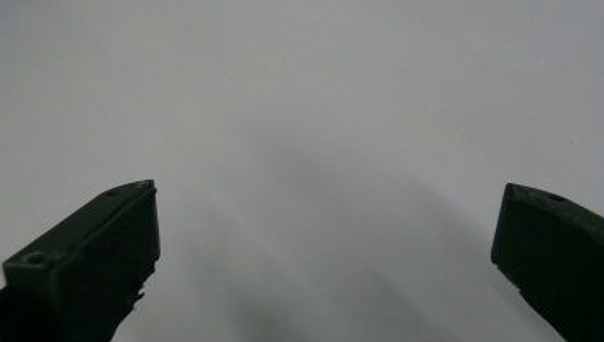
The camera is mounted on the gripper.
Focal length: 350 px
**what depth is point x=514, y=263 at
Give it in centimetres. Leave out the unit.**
8.6

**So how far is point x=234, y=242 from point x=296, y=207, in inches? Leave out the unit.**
1.1

